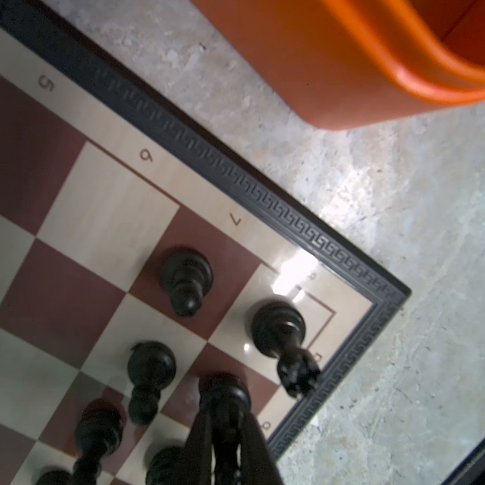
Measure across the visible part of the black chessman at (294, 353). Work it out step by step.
True size: about 2.8 cm
Endpoints: (262, 307), (315, 384)
Size in the image = sqrt((315 - 262)^2 + (384 - 307)^2) = 93 px
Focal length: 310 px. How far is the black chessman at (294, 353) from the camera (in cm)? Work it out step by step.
Distance = focal length * true size / size in the image = 310 * 2.8 / 93 = 9.3 cm
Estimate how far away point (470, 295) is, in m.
0.128
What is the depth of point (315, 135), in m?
0.107
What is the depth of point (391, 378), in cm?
13.5
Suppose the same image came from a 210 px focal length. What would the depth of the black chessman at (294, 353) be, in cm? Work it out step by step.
Distance = focal length * true size / size in the image = 210 * 2.8 / 93 = 6.3 cm
